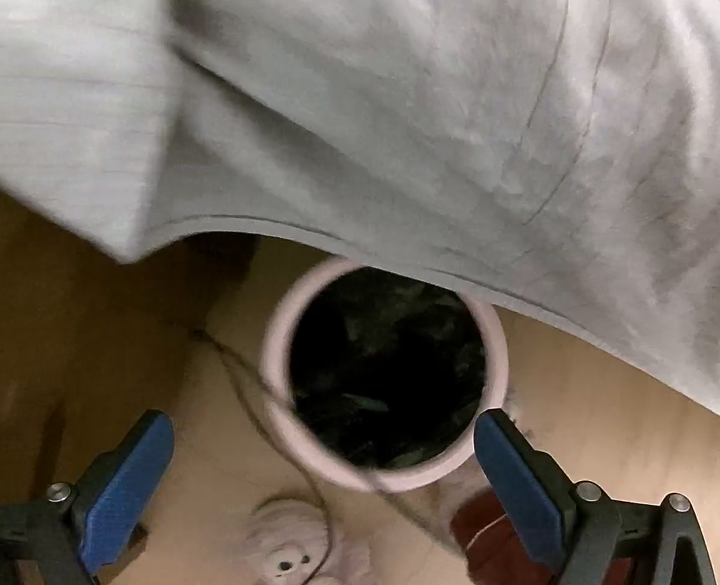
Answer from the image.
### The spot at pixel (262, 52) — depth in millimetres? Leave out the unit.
93

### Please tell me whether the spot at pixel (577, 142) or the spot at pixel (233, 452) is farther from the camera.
spot at pixel (233, 452)

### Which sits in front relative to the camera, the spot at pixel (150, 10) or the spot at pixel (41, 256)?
spot at pixel (150, 10)

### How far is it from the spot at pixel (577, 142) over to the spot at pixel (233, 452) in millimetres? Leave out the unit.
509

